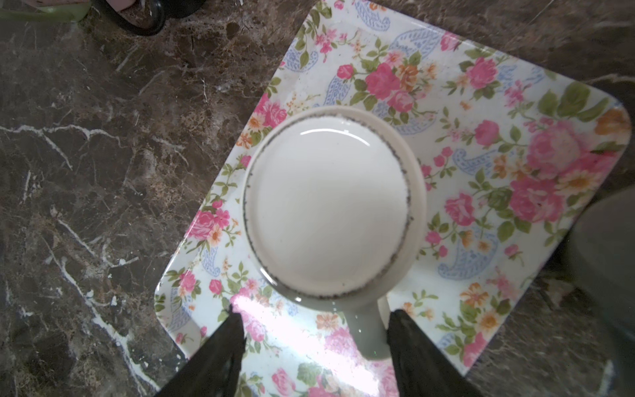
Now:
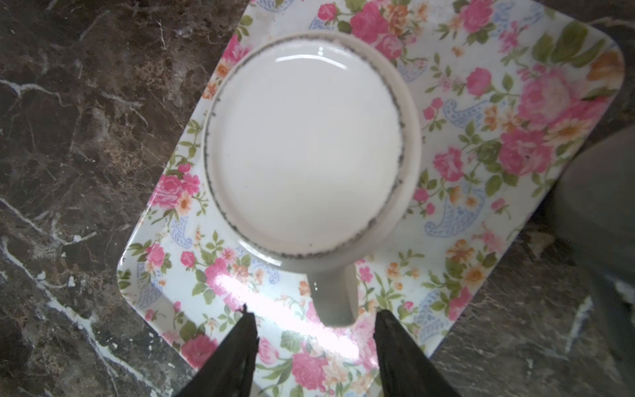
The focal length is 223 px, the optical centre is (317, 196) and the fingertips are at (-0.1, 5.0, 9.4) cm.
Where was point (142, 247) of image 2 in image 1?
[177, 274]
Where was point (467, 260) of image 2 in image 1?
[481, 305]
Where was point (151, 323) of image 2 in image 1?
[180, 345]
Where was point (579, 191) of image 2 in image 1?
[590, 243]
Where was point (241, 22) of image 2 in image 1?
[271, 82]
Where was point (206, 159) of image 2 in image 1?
[245, 206]
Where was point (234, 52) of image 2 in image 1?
[264, 107]
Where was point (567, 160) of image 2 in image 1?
[578, 211]
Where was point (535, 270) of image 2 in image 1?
[555, 319]
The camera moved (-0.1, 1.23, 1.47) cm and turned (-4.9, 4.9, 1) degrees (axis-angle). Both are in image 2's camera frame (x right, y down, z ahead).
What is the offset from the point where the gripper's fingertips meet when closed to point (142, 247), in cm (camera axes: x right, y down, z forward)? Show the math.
In image 1: (177, 274)
Lens distortion: small, but non-square pixels can throw off triangulation
Estimated depth ~ 18.1 cm
Right of the camera ~ -14.3 cm
Down from the camera ~ 3.9 cm
Offset = (right, down, depth) - fingertips = (-14.3, 3.9, 18.1) - (-0.1, 5.0, 9.4) = (-14.2, -1.1, 8.7) cm
Between the fingers? no
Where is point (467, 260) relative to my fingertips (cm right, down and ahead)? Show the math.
In image 1: (481, 305)
Lens distortion: small
With the camera's turn undone = (481, 305) rotated by (4.9, -4.9, -1) degrees = (450, 275)
Parallax in x = 450 - 467 = -17 px
Pixels from centre = 450 - 317 = 133 px
Depth = (focal length * move right - pixels from centre * move ahead) / parallax = (223 * (-0.1) - 133 * 1.47) / (-17) = (-22.3 - 195.51) / (-17) = -217.81 / (-17) = 12.8 cm
Right of the camera ~ 8.6 cm
Down from the camera ~ 3.4 cm
Offset = (right, down, depth) - fingertips = (8.6, 3.4, 12.8) - (-0.1, 5.0, 9.4) = (8.7, -1.6, 3.4) cm
Between the fingers? no
